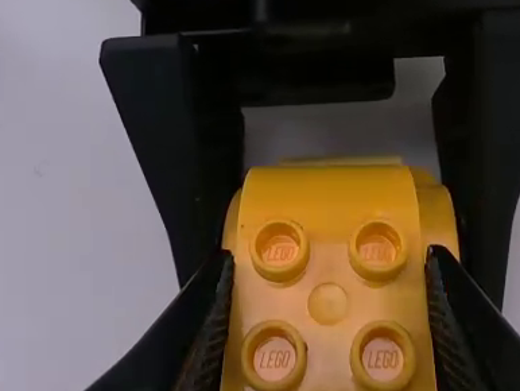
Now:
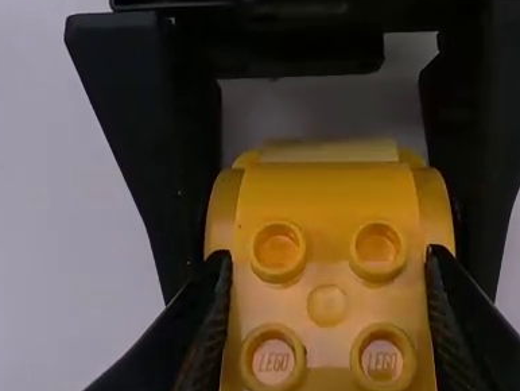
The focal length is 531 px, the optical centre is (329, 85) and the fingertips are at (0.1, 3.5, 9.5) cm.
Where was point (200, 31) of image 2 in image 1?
[222, 60]
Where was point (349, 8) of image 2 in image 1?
[352, 28]
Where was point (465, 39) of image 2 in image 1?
[460, 56]
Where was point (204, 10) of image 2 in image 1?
[224, 37]
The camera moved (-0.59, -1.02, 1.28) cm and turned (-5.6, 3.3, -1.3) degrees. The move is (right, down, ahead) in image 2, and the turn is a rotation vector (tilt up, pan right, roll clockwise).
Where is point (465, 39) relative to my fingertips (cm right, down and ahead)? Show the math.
Match in image 1: (460, 56)
Lens distortion: small
Without the rotation = (460, 56) rotated by (5.6, -3.3, 1.3) degrees = (430, 7)
Shift in x = 430 - 465 = -35 px
Pixels from centre = 430 - 329 = 101 px
Depth = (focal length × move right - pixels from centre × move ahead) / shift = (531 × (-0.59) - 101 × 1.28) / (-35) = (-313.29 - 129.28) / (-35) = -442.57 / (-35) = 12.6 cm
Right of the camera = (x - centre x) × depth / focal length = (465 - 329) × 12.6 / 531 = 3.2 cm
Down from the camera = (y - centre y) × depth / focal length = (39 - 85) × 12.6 / 531 = -1.1 cm
Offset = (right, down, depth) - fingertips = (3.2, -1.1, 12.6) - (0.1, 3.5, 9.5) = (3.1, -4.6, 3.1) cm
Between the fingers? no
